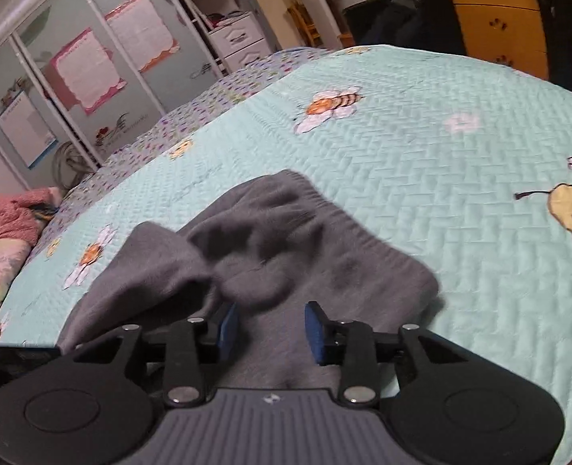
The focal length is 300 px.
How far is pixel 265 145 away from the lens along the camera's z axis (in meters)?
0.496

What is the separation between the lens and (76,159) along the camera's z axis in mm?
2015

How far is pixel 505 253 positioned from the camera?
174 millimetres

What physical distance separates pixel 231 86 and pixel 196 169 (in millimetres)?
731

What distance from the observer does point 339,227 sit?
210 millimetres

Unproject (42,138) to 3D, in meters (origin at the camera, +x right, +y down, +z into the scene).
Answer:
(-2.028, -0.802, 1.797)

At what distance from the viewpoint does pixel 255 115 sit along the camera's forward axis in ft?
2.157

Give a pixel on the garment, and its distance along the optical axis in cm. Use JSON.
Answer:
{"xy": [312, 252], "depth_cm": 21.0}

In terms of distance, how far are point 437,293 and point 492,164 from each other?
0.157 m

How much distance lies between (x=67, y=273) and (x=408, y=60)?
0.883m

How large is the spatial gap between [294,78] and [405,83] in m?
0.405

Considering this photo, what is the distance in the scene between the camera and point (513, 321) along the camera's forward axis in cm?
14.0

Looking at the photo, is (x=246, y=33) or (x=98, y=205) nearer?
(x=98, y=205)

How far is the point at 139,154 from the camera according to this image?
102.9 cm

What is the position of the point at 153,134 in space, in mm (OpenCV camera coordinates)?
(-580, -435, 1183)

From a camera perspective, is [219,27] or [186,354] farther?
[219,27]

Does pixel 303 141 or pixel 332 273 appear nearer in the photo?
pixel 332 273

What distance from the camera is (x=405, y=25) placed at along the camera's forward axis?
95.6 cm
